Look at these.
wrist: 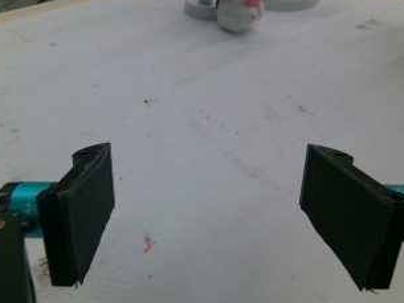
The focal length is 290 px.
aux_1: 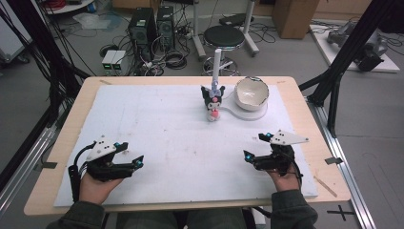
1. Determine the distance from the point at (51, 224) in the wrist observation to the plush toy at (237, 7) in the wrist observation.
approx. 34.0 cm
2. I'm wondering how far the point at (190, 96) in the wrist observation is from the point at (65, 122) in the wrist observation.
approx. 11.5 cm
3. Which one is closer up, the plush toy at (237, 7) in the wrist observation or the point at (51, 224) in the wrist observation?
the point at (51, 224) in the wrist observation
